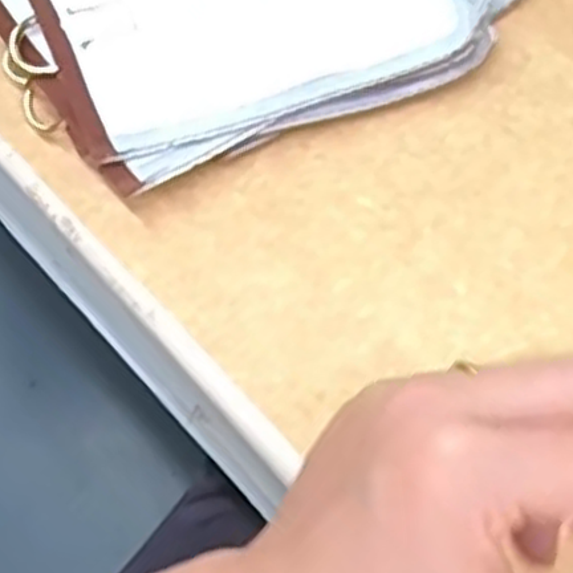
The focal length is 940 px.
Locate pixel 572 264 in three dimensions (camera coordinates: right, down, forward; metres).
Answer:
(0.115, -0.009, 0.378)

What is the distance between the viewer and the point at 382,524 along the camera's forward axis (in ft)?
0.707

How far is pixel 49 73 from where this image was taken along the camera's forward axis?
15.25 inches

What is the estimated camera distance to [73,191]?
395 millimetres

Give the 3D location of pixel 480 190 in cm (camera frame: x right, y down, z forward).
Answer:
(8.2, -4.0, 39.3)

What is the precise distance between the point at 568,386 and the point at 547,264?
0.507 ft

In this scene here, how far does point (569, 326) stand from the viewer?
36.6 centimetres

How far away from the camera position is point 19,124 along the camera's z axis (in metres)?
0.410

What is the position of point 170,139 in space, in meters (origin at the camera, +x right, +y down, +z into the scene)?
(-0.048, -0.061, 0.388)

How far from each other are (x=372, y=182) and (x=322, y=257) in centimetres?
4.2

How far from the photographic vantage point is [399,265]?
37.8 centimetres

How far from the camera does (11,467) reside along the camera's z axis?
1426 mm

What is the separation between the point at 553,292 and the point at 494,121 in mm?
84

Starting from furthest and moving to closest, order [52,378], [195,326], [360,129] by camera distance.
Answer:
[52,378], [360,129], [195,326]

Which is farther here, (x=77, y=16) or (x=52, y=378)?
(x=52, y=378)

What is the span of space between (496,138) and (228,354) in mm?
151

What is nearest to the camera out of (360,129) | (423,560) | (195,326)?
(423,560)

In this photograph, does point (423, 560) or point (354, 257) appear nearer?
point (423, 560)

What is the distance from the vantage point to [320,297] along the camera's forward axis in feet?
1.220

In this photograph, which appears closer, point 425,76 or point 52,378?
point 425,76

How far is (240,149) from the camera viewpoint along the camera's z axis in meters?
0.399

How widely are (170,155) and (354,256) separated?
87mm

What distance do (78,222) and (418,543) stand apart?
0.741ft
